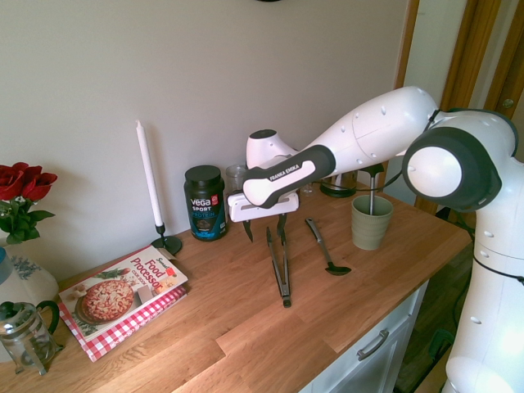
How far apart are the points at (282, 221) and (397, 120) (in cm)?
53.7
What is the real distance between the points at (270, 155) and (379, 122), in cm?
32.6
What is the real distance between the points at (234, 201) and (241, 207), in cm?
3.0
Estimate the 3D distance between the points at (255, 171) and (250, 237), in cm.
32.1
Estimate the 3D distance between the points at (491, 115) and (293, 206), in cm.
55.1
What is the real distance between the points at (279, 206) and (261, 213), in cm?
5.5
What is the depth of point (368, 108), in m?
0.535
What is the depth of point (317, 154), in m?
0.594
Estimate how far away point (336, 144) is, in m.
0.585
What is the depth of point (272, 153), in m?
0.791
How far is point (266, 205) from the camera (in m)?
0.725
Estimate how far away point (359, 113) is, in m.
0.549
